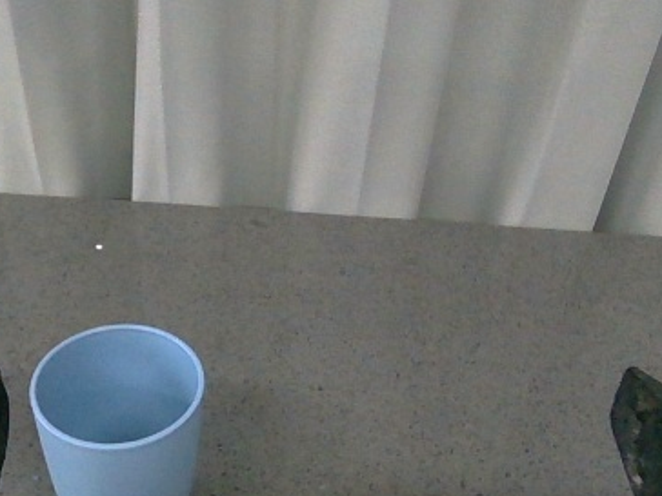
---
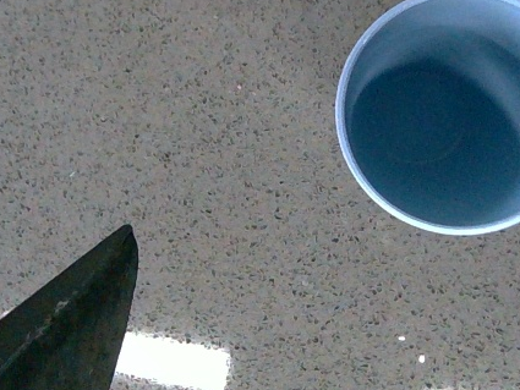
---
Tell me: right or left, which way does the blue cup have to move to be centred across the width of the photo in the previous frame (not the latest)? Right.
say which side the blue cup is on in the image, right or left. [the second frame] Right.
